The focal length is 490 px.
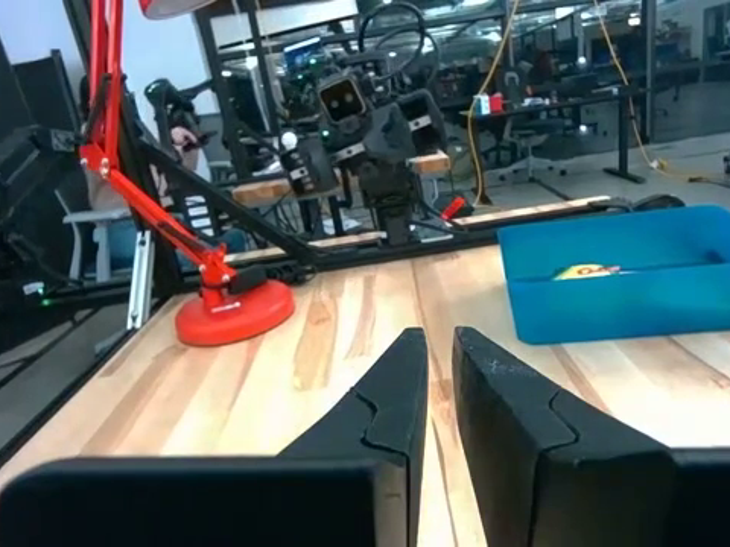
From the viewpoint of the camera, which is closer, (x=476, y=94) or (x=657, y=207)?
(x=657, y=207)

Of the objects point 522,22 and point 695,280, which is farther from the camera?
point 522,22

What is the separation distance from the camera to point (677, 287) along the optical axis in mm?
406

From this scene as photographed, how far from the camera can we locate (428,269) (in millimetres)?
703

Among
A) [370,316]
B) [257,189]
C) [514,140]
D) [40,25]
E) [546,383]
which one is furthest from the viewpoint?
[514,140]

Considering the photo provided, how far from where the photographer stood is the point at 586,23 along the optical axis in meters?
3.921

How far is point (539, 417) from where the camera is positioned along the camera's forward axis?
0.067 m

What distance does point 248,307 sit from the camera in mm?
620

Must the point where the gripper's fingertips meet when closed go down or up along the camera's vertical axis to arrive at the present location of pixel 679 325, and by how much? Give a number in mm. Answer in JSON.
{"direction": "down", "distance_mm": 29}

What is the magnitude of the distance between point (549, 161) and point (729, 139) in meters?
1.622

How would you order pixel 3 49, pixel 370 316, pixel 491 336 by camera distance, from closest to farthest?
pixel 491 336
pixel 370 316
pixel 3 49

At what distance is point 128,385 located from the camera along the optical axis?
21.23 inches

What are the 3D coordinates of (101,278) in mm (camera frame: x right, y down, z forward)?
(-441, 9, 866)

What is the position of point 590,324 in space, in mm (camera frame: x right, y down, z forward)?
(205, 46, 438)

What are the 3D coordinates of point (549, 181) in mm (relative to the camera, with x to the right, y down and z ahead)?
(1679, -836, 4408)

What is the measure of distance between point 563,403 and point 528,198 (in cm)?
412.6

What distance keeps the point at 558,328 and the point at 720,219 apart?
253 millimetres

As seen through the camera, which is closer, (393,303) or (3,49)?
(393,303)

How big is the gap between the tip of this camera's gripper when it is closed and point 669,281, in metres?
0.383

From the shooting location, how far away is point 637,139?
14.095 feet

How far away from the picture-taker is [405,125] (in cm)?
53.5

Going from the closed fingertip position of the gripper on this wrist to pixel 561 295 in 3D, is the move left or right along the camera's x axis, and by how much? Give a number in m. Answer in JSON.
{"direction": "right", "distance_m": 0.156}

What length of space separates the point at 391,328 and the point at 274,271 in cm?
25.3

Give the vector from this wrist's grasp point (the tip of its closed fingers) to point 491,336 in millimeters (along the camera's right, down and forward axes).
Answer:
(109, 45, 385)

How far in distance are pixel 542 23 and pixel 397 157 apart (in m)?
4.165

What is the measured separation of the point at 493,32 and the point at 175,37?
2.426 m

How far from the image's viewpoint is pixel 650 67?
398.6 centimetres
